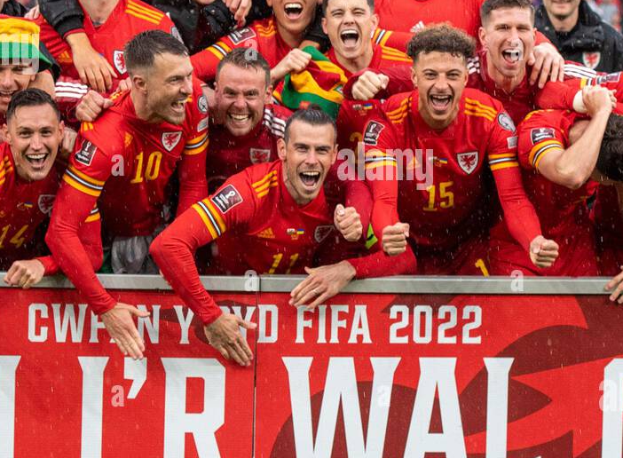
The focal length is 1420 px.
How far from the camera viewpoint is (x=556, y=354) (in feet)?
19.0

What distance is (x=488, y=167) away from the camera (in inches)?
246

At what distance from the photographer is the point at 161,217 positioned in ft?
20.8

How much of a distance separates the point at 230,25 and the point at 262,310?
75.8 inches

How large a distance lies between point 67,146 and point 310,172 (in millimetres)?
1039

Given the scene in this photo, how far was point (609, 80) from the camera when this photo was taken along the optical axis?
6533 millimetres

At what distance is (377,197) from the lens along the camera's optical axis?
5.88 meters

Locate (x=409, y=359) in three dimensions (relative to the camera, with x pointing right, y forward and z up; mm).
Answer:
(401, 5800, -536)

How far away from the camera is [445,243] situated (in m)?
6.44

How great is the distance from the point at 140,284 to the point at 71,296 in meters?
0.29

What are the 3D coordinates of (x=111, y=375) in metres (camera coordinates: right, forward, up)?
(-0.81, 5.82, -0.59)

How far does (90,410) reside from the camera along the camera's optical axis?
5.82m

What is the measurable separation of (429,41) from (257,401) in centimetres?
167

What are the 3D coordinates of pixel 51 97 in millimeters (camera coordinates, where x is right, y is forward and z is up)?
(-1102, 6089, 561)

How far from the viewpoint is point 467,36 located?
6087 mm

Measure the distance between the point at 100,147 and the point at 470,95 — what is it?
5.32 ft

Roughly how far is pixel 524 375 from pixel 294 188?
1.22 m

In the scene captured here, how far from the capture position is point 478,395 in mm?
5815
